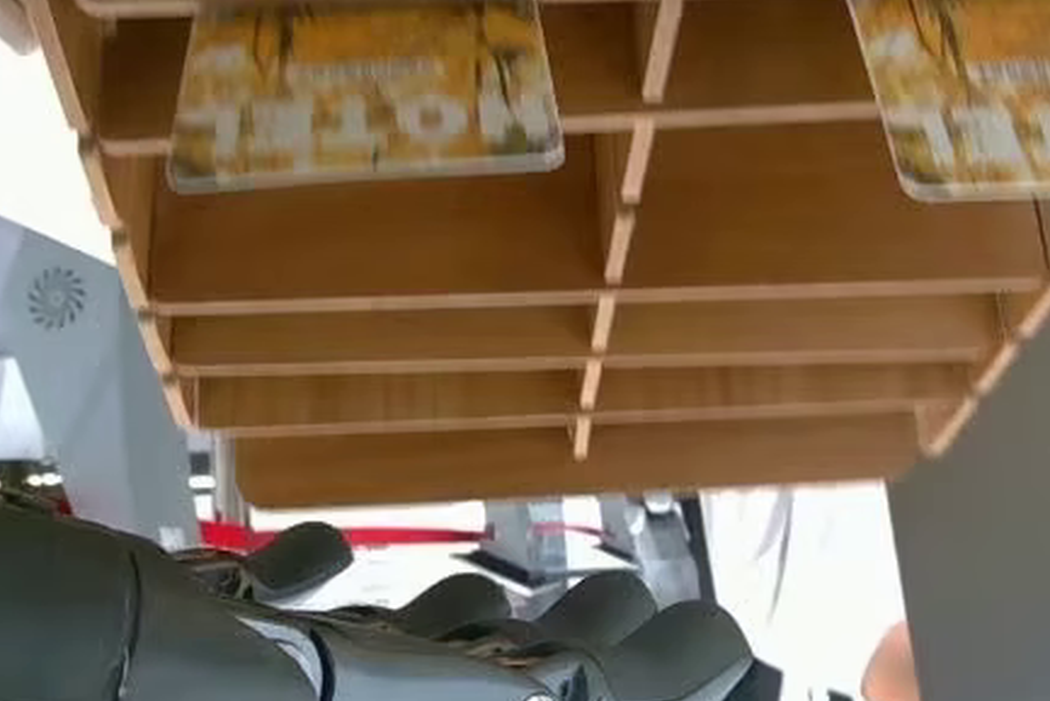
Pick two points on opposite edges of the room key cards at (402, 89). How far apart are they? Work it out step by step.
Actual size: about 5.4 cm
Endpoints: (178, 103), (551, 80)
Apparent size = sqrt((551 - 178)^2 + (103 - 80)^2) = 374 px
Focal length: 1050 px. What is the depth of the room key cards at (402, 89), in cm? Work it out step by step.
Distance from the camera = focal length * actual size / apparent size = 1050 * 5.4 / 374 = 15.2 cm
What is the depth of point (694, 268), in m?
0.23
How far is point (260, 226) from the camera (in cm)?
23.1
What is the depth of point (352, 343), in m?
0.25
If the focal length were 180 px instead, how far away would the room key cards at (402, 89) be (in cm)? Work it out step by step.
Distance from the camera = focal length * actual size / apparent size = 180 * 5.4 / 374 = 2.6 cm
